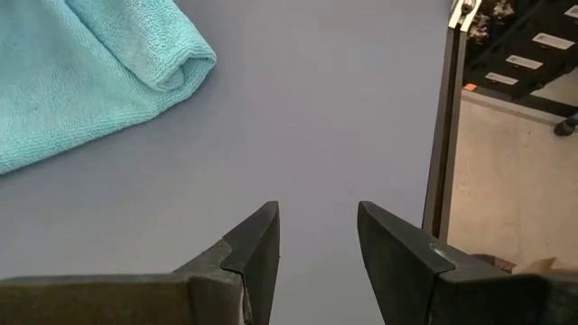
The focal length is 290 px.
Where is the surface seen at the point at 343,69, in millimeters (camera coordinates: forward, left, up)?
(245, -44, 81)

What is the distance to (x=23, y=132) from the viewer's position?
0.197 metres

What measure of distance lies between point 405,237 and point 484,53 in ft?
1.493

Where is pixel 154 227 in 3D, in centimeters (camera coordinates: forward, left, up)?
(19.5, 9.2, -4.1)

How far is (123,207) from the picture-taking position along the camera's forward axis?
0.647 ft

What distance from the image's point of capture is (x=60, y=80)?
21.1cm

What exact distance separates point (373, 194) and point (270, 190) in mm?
75

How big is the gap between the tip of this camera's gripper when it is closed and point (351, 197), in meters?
0.108

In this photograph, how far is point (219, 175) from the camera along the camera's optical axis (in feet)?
0.684

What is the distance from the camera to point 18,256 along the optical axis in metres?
0.183

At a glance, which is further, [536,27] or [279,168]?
[536,27]

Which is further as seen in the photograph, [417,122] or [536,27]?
[536,27]

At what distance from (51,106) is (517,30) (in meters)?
0.508

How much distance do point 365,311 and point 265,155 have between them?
0.125m

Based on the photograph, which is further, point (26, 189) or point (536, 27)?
point (536, 27)

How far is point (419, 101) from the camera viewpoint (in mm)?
245

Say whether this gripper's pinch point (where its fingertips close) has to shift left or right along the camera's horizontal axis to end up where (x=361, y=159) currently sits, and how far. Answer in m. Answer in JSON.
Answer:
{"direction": "right", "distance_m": 0.043}

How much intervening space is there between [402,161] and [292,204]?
93mm

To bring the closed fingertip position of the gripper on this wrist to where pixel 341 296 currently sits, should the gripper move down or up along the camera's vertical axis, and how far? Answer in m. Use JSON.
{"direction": "down", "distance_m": 0.067}

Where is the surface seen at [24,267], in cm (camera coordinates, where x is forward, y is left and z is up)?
(18.2, 16.7, -6.4)

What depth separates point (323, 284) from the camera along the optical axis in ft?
0.633

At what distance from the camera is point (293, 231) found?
201 mm

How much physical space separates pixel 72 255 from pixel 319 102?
7.92 inches

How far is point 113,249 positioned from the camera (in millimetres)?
189

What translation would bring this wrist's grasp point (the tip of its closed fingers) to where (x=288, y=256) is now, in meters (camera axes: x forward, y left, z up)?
(0.087, 0.012, -0.042)
